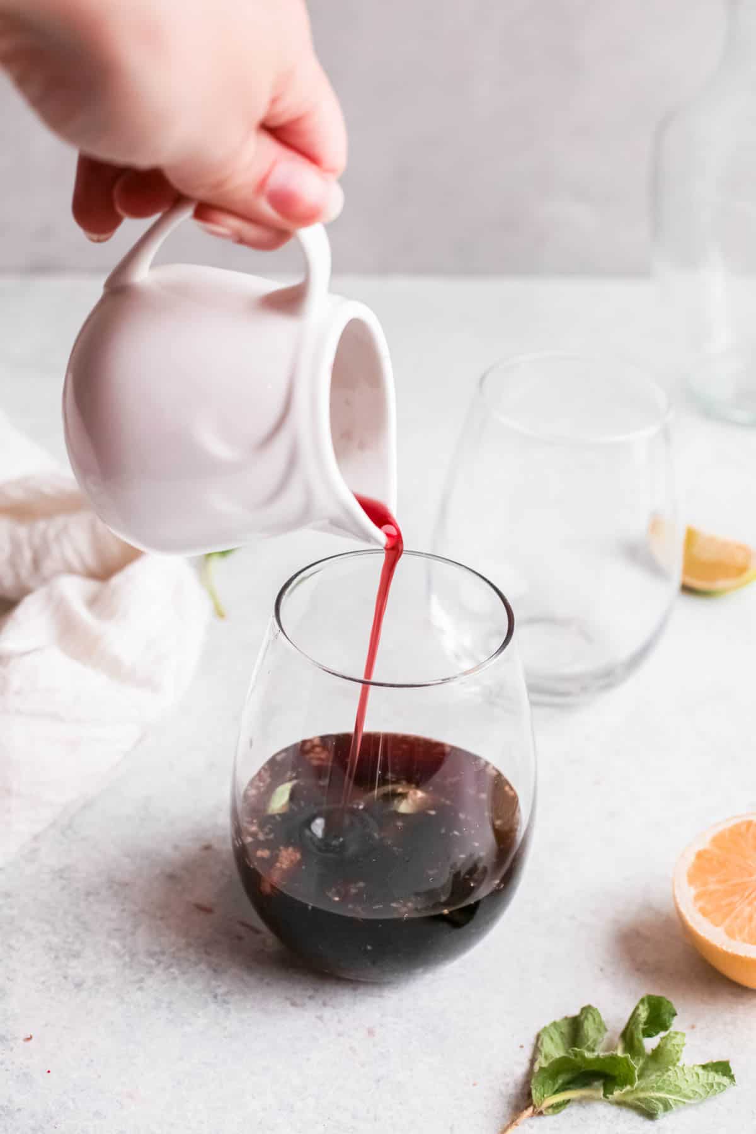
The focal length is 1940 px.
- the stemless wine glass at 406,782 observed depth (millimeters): 571
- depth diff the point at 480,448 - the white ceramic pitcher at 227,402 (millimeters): 199
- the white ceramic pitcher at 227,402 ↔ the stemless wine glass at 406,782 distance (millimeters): 138
